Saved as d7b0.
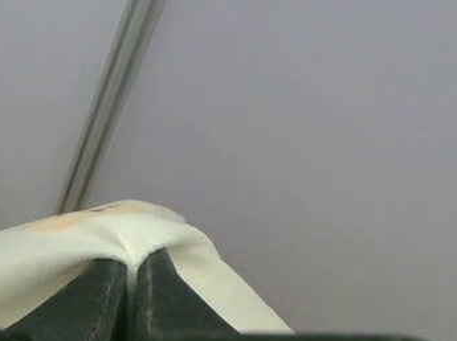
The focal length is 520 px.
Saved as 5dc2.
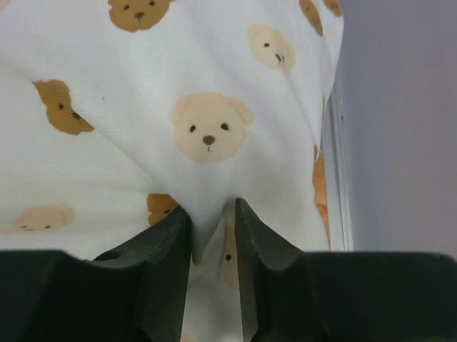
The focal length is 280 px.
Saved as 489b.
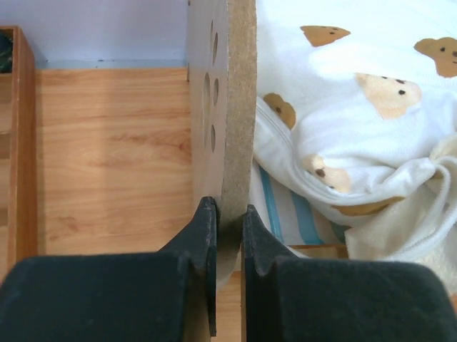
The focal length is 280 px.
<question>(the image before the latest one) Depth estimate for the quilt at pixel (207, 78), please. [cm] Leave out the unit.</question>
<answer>13.4</answer>
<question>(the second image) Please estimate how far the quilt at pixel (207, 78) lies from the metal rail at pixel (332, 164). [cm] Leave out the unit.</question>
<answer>40.1</answer>
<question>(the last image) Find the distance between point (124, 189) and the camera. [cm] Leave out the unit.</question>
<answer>33.1</answer>
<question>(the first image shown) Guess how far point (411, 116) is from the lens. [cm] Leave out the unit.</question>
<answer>42.5</answer>
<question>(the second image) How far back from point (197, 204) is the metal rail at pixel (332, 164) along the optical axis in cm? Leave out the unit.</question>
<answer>35.7</answer>
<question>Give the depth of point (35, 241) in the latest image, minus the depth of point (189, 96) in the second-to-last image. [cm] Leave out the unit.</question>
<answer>15.2</answer>
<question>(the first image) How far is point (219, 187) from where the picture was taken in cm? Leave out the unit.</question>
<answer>56.7</answer>
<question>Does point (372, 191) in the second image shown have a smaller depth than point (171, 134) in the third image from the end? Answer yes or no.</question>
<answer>yes</answer>
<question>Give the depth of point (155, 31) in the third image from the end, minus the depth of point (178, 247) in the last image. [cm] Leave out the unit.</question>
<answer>53.8</answer>
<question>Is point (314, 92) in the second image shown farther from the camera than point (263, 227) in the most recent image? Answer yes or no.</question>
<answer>yes</answer>
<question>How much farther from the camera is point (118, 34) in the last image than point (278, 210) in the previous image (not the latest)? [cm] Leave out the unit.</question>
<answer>26.1</answer>
